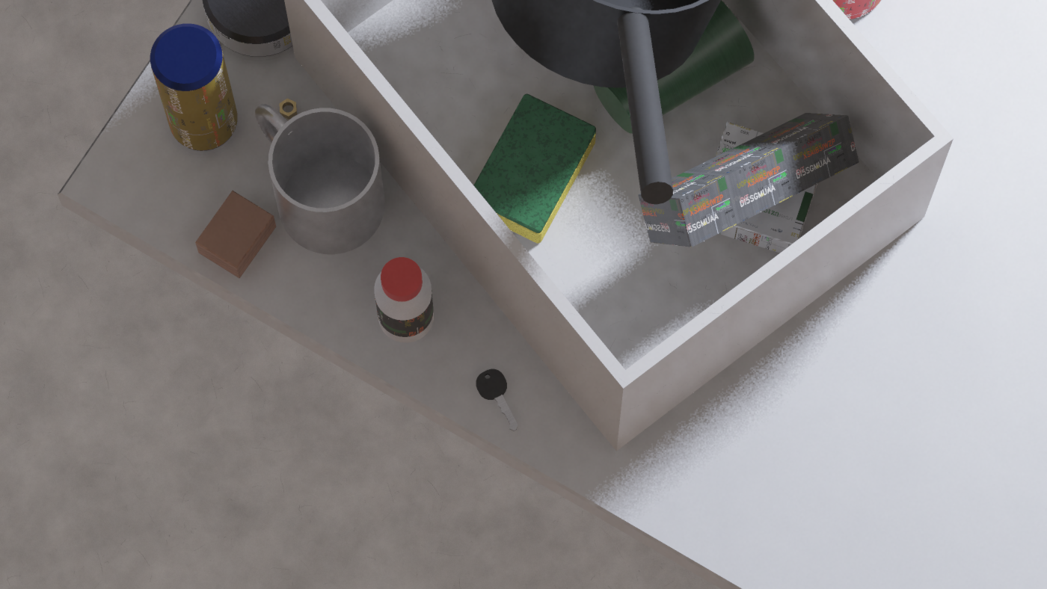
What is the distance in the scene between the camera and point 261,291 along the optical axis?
2366 millimetres

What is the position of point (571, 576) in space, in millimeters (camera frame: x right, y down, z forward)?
(48, 278, 3083)

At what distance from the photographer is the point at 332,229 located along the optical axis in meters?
2.319

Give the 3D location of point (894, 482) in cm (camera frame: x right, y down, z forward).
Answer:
(27.5, 14.0, 232.0)

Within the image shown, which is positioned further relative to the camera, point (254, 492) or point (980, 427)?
point (254, 492)

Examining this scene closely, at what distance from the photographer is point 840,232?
2.224 metres

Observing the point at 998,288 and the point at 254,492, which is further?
the point at 254,492

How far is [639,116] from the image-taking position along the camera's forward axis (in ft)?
6.992

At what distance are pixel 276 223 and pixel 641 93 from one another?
0.369m

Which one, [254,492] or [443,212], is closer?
[443,212]

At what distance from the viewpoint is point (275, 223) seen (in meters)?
2.382

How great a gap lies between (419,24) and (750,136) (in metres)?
0.274

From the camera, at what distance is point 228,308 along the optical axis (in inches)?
124.69

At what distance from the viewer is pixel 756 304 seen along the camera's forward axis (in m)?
2.235

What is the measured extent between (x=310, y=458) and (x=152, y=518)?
0.547 feet

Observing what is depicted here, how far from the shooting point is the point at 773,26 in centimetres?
237.1

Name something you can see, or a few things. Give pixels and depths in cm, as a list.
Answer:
- mug (324, 177): 238.9 cm
- key (496, 392): 233.8 cm

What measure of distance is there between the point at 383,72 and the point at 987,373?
0.516m
